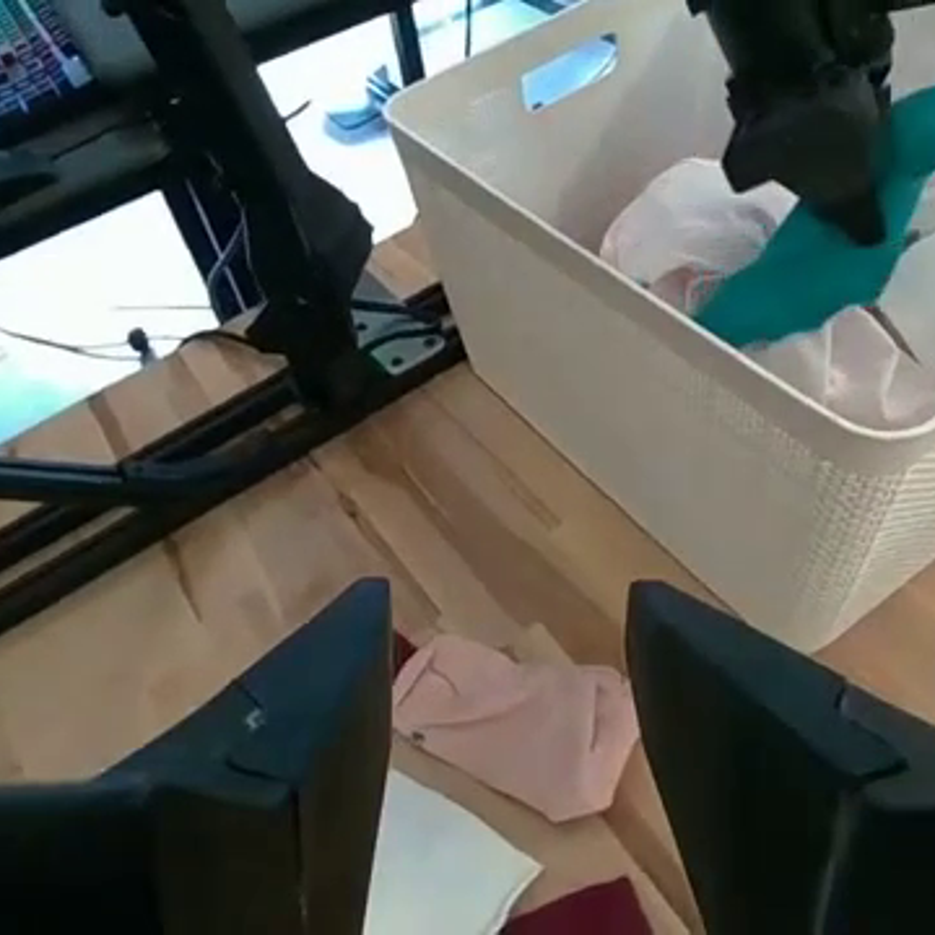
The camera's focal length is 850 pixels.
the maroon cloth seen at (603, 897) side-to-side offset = 2.5 inches right
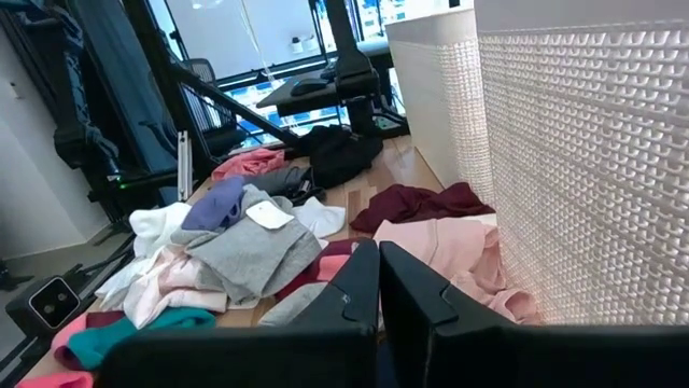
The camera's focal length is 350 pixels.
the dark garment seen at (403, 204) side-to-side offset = 2.0 inches right
